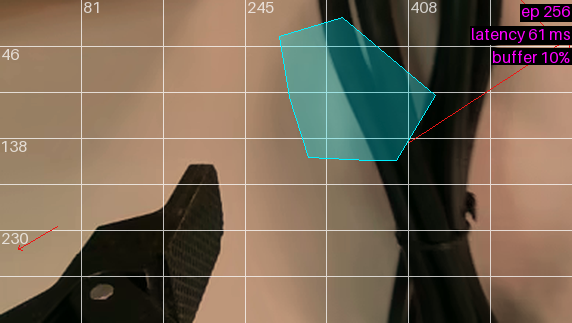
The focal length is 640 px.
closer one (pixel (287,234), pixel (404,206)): pixel (404,206)
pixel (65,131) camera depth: 234 mm
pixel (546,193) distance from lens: 166 mm
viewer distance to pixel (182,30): 201 mm
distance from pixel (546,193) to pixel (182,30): 118 mm
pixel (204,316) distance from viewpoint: 232 mm
